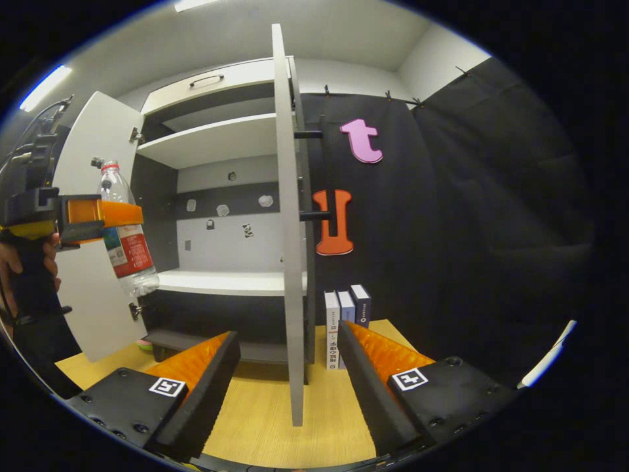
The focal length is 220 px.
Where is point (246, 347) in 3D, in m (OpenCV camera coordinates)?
(-0.182, 0.363, 0.495)

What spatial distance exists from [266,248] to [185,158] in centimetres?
48.8

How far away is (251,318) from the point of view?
688 millimetres

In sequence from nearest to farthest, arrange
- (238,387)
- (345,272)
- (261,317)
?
(238,387)
(261,317)
(345,272)

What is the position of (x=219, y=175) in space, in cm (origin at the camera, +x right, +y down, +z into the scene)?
(-35.6, -27.0, 71.7)

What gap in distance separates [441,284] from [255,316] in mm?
928

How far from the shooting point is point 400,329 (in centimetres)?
94.5

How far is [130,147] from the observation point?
1.282ft

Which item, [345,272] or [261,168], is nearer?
[261,168]

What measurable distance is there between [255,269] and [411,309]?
0.814 metres

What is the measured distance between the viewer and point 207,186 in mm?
717

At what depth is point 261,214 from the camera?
73.5cm

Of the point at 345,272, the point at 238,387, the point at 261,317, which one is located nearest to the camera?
the point at 238,387

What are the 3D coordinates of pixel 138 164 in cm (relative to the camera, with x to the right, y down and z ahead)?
(-54.1, -26.8, 45.2)

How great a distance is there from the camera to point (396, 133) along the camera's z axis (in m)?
0.956

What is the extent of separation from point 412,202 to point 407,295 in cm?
51.6

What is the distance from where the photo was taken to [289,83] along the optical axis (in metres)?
0.413

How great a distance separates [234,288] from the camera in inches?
18.11

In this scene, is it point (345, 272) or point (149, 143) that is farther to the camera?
point (345, 272)

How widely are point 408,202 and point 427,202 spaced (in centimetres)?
11.7

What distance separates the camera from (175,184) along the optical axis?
69.3 centimetres

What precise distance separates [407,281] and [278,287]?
737 mm

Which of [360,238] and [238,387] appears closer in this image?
[238,387]
